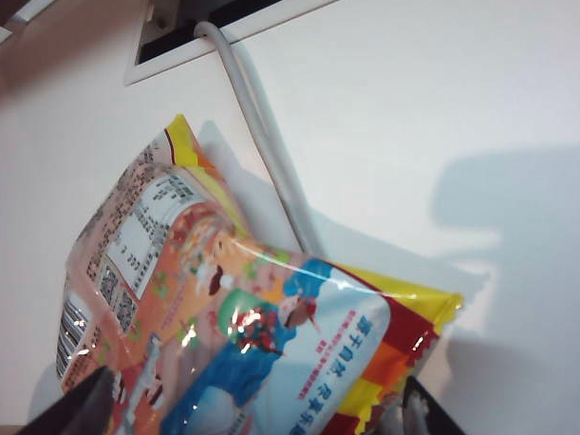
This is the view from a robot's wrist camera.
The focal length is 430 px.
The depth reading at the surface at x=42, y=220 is 373 millimeters.
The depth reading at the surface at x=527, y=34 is 148 millimeters.
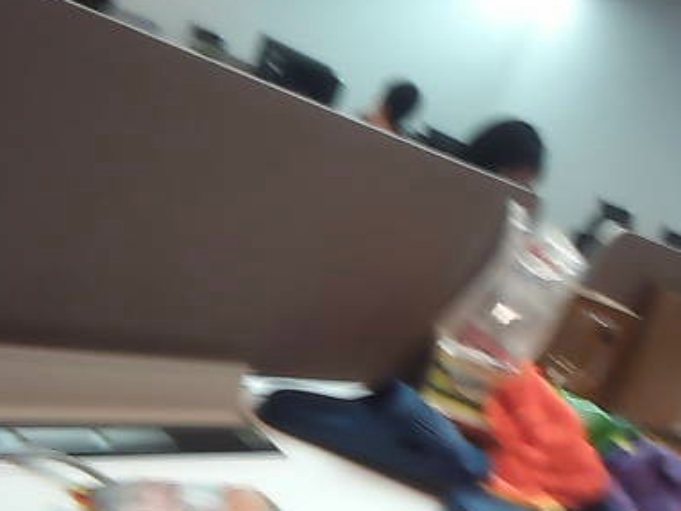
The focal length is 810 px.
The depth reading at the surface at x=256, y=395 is 950 millimeters.
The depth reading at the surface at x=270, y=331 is 922 millimeters.
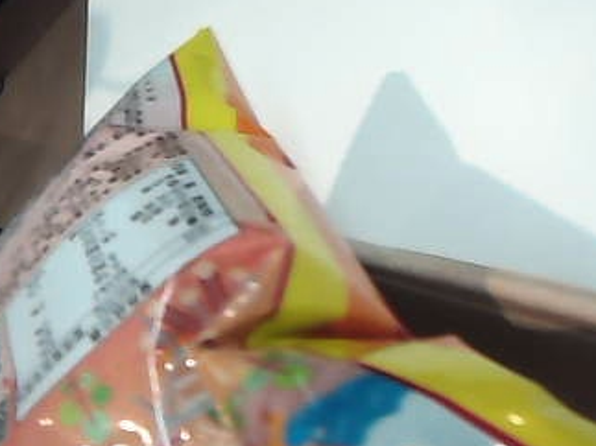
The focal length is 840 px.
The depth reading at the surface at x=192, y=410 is 108 millimeters.
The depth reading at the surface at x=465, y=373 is 94 millimeters.
